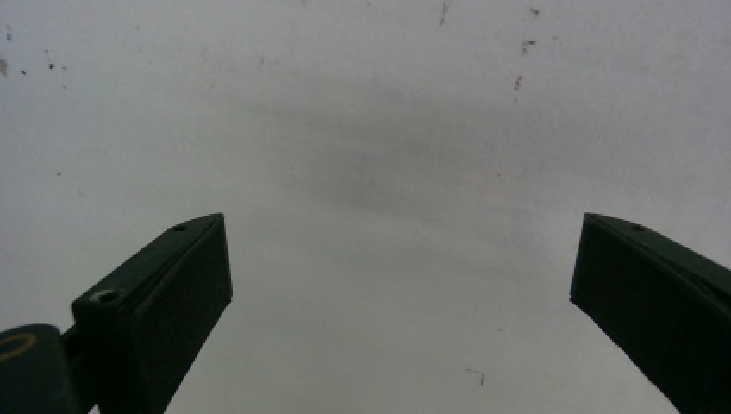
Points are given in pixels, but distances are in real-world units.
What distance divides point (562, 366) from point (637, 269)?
0.079 metres

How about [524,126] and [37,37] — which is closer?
[524,126]

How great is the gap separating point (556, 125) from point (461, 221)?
1.66 inches

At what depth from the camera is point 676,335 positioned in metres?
0.063

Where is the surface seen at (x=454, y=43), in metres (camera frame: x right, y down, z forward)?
(0.028, -0.051, 0.116)

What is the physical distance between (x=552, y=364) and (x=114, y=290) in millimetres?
137

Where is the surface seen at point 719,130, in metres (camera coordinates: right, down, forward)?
(0.103, -0.022, 0.108)

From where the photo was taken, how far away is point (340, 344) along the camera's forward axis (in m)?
0.147

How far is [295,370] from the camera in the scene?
0.504 feet

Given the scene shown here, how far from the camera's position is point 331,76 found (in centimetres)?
12.5

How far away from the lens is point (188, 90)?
13.5 centimetres

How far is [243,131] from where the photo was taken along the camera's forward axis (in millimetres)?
135

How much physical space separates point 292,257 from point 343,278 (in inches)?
0.84

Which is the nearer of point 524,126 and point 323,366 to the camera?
point 524,126

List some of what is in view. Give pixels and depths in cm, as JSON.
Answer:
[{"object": "stained paper", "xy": [371, 130], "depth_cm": 12.7}]

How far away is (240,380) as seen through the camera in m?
0.160

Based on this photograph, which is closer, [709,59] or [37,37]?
[709,59]

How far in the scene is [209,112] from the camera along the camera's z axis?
5.35 inches
